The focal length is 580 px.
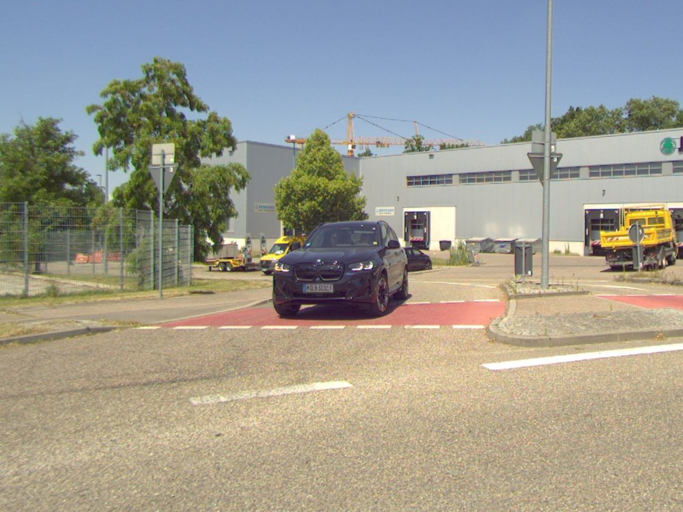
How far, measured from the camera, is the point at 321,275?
9.71m

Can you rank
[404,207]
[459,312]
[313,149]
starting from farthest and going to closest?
[404,207] > [313,149] > [459,312]

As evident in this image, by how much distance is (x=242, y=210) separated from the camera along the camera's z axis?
62307 millimetres

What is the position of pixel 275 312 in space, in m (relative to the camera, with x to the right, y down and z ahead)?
(-1.09, 0.90, 9.91)

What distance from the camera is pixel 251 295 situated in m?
13.0

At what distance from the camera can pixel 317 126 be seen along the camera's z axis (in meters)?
40.0

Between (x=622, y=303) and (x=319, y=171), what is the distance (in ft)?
101

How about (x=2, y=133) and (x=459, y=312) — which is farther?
(x=2, y=133)

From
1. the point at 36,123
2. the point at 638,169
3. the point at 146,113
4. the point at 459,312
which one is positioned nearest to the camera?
the point at 459,312

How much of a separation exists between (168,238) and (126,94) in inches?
286

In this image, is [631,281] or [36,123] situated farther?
[36,123]

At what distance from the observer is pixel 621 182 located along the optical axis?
52.9 metres

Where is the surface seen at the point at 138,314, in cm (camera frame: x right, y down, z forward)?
(-329, 90, 985)

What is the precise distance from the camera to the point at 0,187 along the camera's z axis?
31642 millimetres

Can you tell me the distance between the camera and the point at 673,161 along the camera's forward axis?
4979 centimetres

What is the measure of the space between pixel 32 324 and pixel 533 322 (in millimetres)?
6596

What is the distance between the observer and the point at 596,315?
7875mm

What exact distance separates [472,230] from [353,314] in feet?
185

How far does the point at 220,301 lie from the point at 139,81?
16.6 m

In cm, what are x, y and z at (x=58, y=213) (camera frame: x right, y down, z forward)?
(-1509, -225, 3251)

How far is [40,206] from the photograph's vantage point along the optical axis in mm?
32239

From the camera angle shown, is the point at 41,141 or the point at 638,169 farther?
the point at 638,169

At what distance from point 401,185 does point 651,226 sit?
46.2 metres
